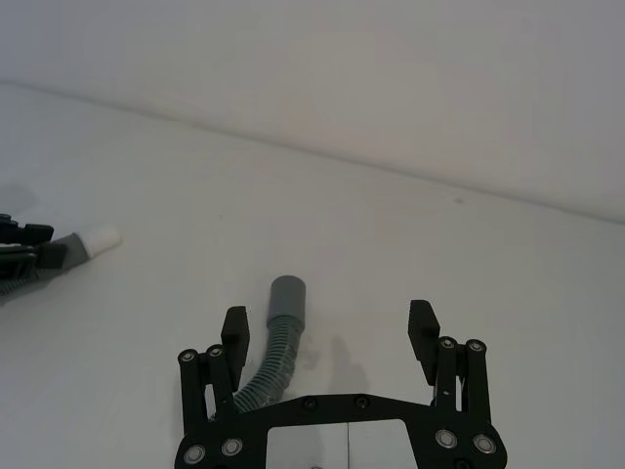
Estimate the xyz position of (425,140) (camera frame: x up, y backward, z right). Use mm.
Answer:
(119, -481, 139)

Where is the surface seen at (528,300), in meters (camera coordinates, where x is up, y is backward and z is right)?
(-0.055, -0.318, 0.179)

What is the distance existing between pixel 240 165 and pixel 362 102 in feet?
0.555

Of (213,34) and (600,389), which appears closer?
(600,389)

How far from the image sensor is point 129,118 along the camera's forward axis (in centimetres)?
51.8

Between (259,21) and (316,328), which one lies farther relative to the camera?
(259,21)

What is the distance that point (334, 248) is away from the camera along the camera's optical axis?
13.79 inches

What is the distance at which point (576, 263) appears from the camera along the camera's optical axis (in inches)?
14.25

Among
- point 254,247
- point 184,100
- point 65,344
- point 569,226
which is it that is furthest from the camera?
point 184,100

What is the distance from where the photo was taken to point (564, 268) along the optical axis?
1.164ft

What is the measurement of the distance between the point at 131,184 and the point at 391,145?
314mm

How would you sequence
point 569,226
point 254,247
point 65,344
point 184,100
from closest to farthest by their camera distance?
point 65,344, point 254,247, point 569,226, point 184,100

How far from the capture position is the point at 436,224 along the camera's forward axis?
389mm

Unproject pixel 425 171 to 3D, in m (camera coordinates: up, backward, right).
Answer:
(0.083, -0.503, 0.145)

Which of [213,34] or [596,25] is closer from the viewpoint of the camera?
[596,25]

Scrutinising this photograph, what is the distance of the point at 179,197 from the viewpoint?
0.393 m

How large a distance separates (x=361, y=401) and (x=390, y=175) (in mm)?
369

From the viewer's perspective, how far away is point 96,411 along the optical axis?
0.742 ft

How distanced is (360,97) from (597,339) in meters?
0.346

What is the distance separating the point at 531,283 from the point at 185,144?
1.352ft

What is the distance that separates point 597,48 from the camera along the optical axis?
0.375 metres

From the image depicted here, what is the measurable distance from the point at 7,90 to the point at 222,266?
481mm

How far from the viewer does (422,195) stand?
0.429m
